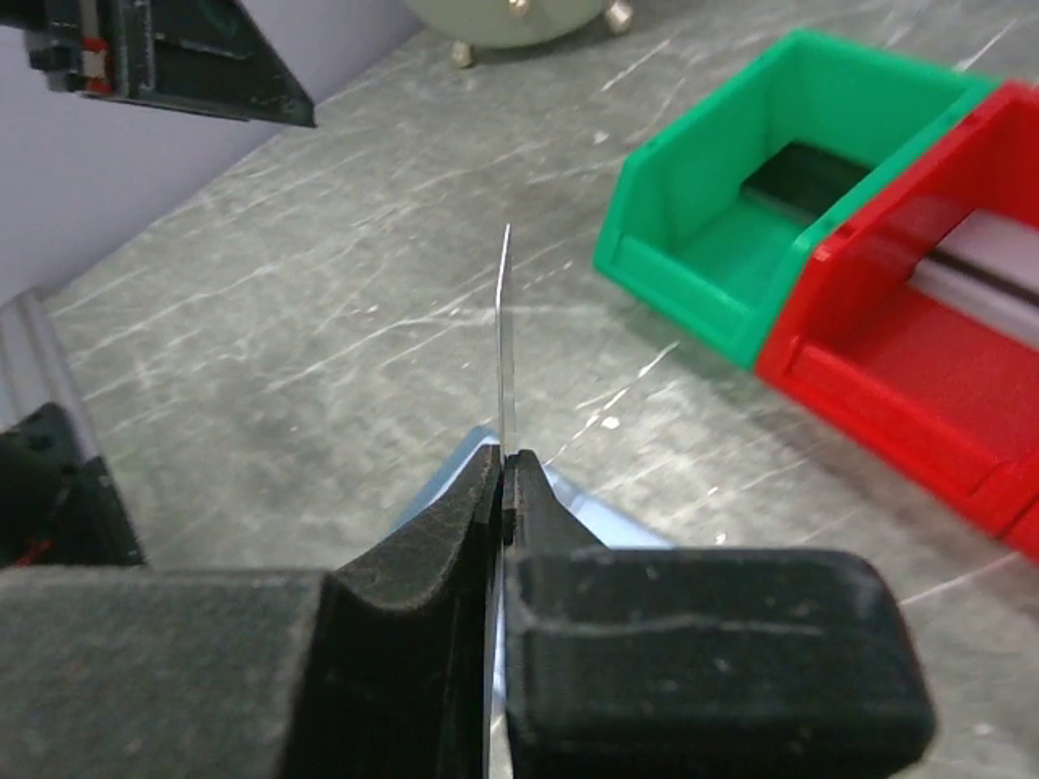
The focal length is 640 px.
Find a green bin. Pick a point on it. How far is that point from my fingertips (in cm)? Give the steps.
Where the fingertips would meet: pixel (518, 457), depth ≈ 14.9 cm
Green bin: pixel (716, 258), depth ≈ 39.5 cm
Forward = object depth − fingertip depth = 39.5 − 14.9 = 24.6 cm
Right of the fingertips ≈ 11.8 cm
Down from the fingertips ≈ -9.5 cm
Total distance = √(forward² + right² + down²) = √(24.6² + 11.8² + (-9.5)²) = 28.9 cm
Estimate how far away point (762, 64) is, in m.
0.366
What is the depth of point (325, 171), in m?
0.586
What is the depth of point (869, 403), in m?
0.274
